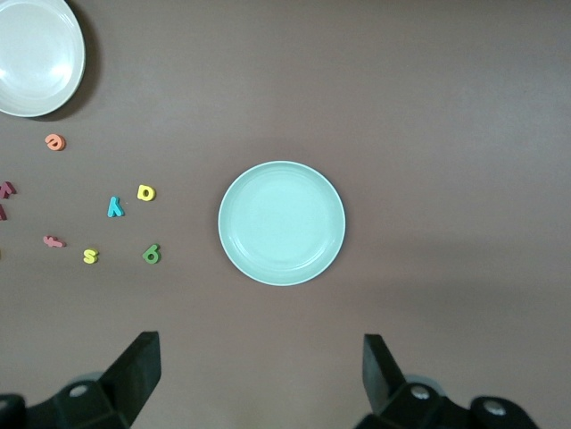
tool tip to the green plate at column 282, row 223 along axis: 0.40 metres.
